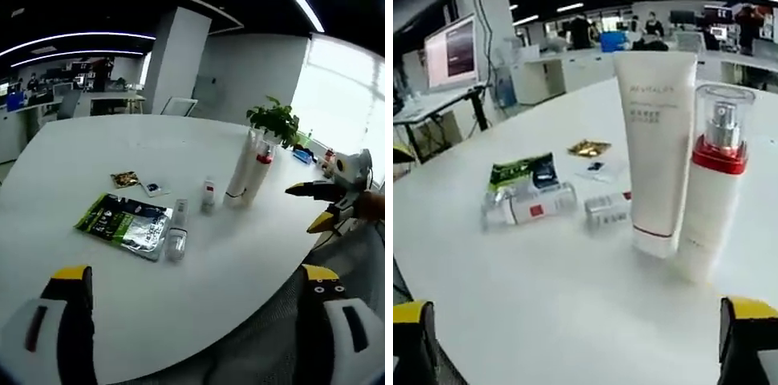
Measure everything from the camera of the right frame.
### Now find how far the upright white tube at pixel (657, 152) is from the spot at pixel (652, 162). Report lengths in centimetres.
1.0 cm.

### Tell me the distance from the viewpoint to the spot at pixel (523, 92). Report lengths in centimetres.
357.9 cm.

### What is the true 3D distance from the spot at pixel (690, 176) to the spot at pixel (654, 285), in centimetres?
11.2 cm.

